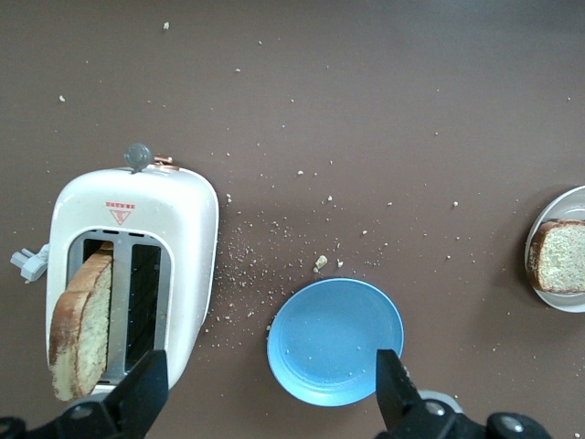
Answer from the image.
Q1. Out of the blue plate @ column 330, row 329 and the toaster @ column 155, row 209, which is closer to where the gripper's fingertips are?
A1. the toaster

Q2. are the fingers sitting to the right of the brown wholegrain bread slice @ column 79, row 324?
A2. yep

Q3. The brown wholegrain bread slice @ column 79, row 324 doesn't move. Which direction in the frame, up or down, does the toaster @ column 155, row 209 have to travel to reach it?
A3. down

